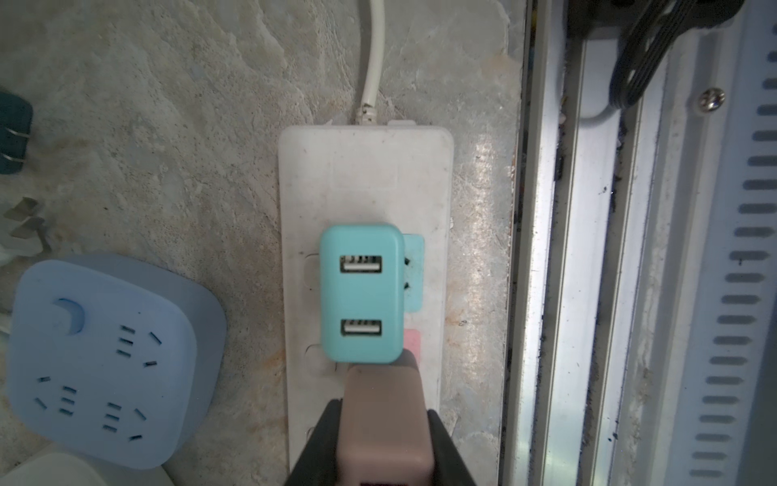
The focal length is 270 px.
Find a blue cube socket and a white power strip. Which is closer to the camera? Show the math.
Blue cube socket: at (362, 250), depth ~ 7.9 cm
White power strip: at (354, 174), depth ~ 12.0 cm
Compare the depths: 7.9 < 12.0
Closer to the camera: blue cube socket
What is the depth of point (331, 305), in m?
0.081
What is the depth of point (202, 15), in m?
0.141
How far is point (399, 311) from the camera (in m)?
0.081
